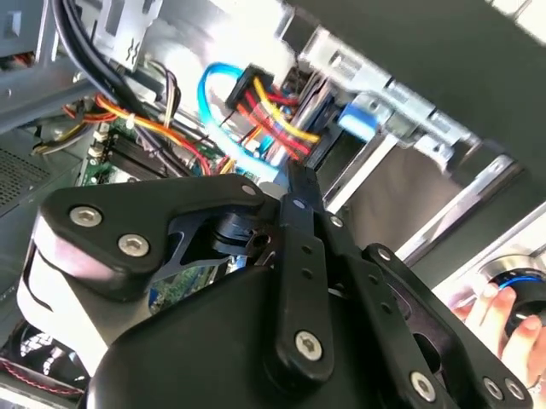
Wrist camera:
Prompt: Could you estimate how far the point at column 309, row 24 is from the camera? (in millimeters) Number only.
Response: 124

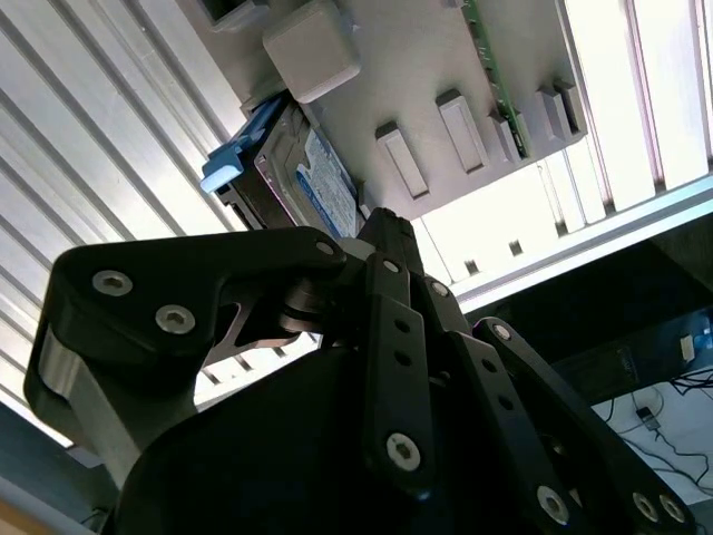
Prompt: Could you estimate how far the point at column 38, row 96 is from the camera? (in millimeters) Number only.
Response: 302

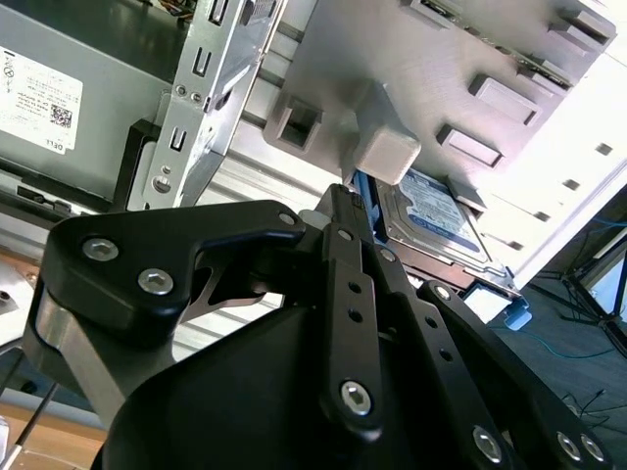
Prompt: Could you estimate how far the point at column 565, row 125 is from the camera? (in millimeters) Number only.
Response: 340

